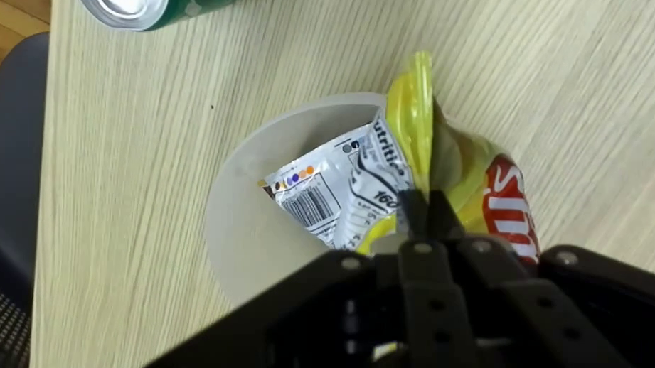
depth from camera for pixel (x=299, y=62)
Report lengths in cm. 36.1 cm.
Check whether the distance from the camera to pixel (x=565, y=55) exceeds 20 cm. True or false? True.
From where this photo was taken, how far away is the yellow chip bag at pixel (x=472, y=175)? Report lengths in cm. 18.0 cm.
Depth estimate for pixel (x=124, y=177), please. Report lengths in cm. 43.5 cm.
